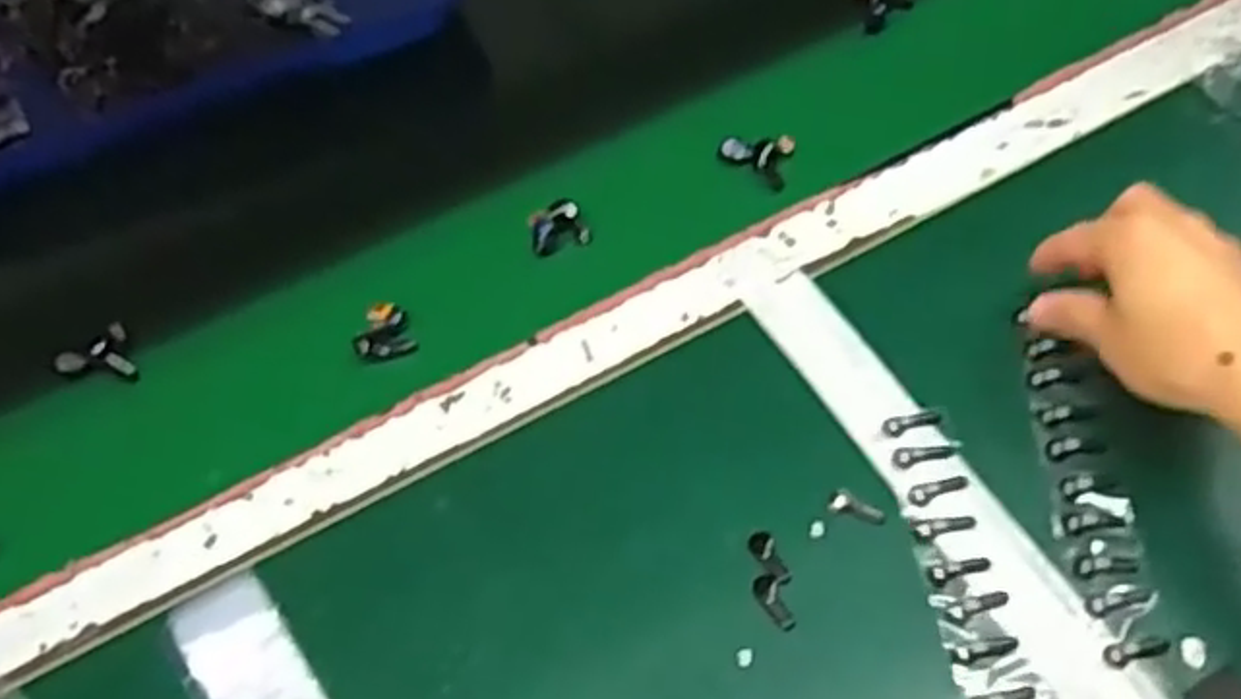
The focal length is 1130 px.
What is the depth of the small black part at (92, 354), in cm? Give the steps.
Edges: (52, 365), (139, 365)
Real span ≈ 4.6 cm
Apparent span = 139 − 52 = 87 px
Depth = focal length × real span ÷ apparent span = 1130 × 4.6 ÷ 87 = 59.7 cm
